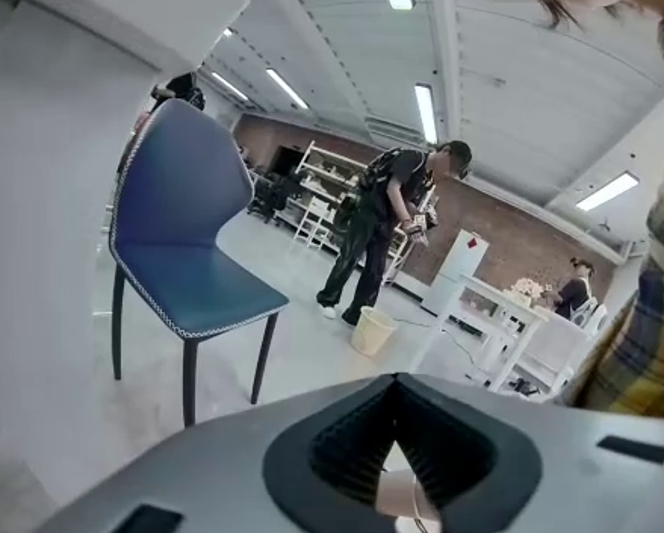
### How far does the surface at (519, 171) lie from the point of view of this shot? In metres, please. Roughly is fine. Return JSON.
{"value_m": 2.75}

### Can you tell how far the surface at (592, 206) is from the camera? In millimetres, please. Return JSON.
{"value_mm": 1731}

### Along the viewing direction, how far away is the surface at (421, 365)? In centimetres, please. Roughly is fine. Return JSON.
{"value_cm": 165}

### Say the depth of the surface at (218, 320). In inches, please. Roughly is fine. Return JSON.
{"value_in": 18}

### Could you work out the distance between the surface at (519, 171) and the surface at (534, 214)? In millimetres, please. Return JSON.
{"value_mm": 903}

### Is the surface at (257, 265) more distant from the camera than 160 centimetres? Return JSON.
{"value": true}

